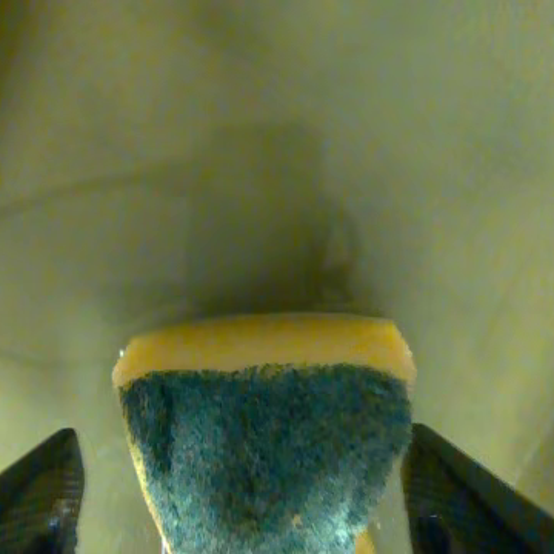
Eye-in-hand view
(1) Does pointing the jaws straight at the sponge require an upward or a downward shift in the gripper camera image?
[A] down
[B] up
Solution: B
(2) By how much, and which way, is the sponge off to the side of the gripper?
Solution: Right: 0.4 centimeters
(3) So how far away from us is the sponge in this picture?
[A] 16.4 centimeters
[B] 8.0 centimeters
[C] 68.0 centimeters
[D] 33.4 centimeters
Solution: B
